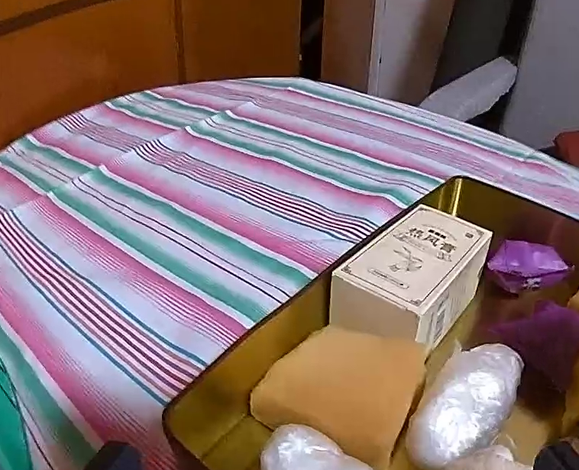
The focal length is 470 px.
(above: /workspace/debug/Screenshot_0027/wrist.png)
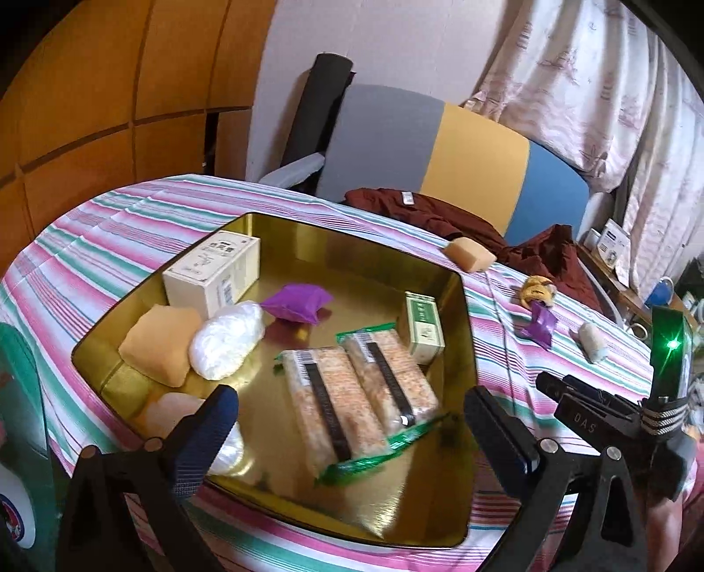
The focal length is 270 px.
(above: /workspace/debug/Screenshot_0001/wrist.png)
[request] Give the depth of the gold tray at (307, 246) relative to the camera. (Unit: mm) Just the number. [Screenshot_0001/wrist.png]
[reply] 327
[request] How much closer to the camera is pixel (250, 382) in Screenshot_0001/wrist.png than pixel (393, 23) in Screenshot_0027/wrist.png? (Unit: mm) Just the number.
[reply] 1122
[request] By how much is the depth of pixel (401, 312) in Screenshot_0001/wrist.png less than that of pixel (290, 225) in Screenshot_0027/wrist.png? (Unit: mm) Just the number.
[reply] 82
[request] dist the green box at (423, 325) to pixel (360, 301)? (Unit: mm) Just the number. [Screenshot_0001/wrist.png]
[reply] 84
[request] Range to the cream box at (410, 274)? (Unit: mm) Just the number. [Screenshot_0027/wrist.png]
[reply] 231
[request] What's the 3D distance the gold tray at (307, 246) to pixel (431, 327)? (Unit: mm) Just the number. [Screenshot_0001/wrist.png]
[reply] 180
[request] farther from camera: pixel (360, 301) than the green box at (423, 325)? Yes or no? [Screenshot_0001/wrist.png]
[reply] yes
